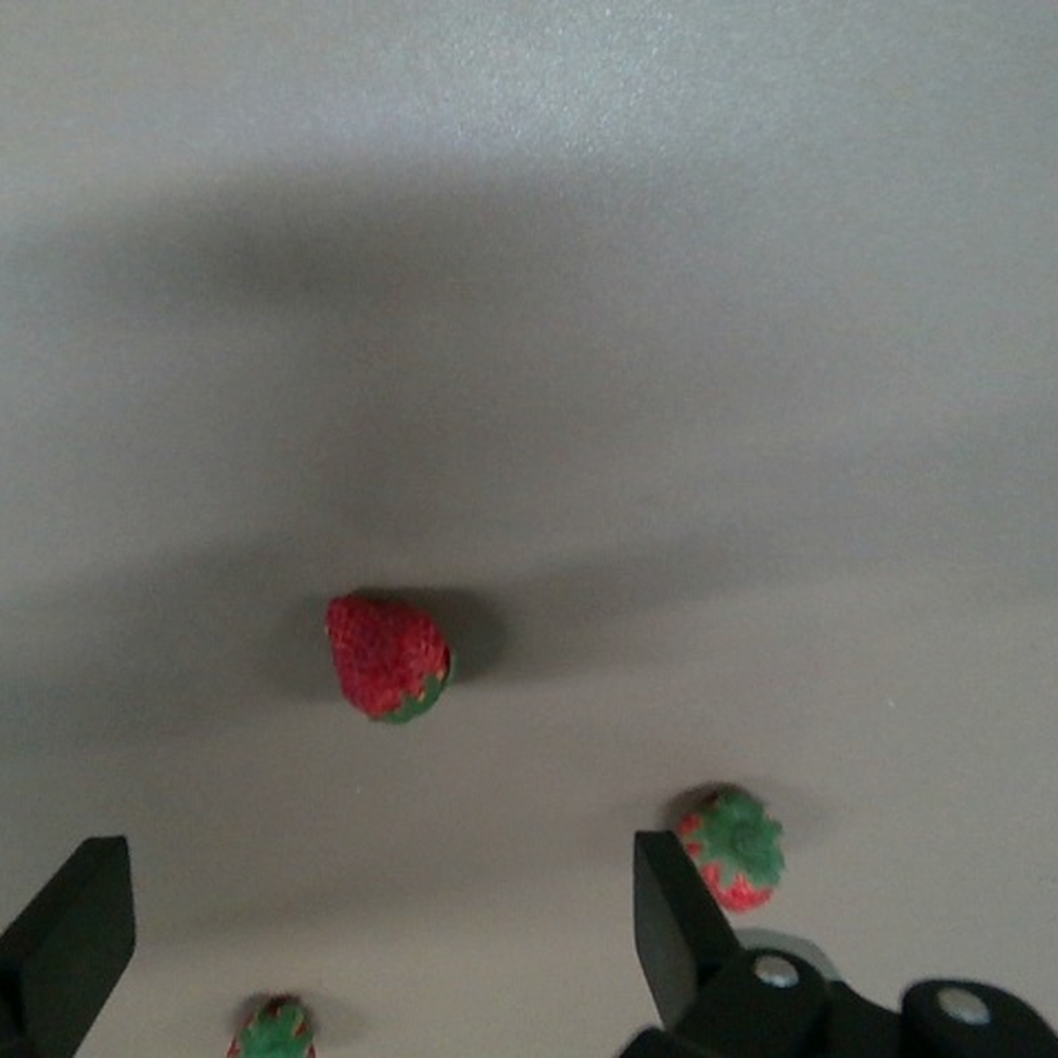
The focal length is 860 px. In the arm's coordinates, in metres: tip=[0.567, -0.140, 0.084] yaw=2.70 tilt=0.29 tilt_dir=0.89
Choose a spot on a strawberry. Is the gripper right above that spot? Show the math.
Strawberry: pixel (389, 649)
Where the gripper would land: (418, 641)
Gap right in the image ≈ -0.009 m
Gap up in the image ≈ -0.001 m
Image right, in the arm's axes = (cos(yaw), sin(yaw)) = (cos(2.70), sin(2.70)) = (-0.904, 0.427)
Image up, in the arm's axes = (-sin(yaw), cos(yaw)) = (-0.427, -0.904)
Move = gap right × image right + gap up × image up = -0.009 × (-0.904, 0.427) + (-0.001) × (-0.427, -0.904) = (0.009, -0.003) m
Goal = tip + move = (0.567, -0.140) + (0.009, -0.003) = (0.576, -0.143) m
Distance to move = √(0.009² + (-0.003)²) = 0.009 m
Lined up (within 0.02 m)? 0.009 < 0.02, so yes
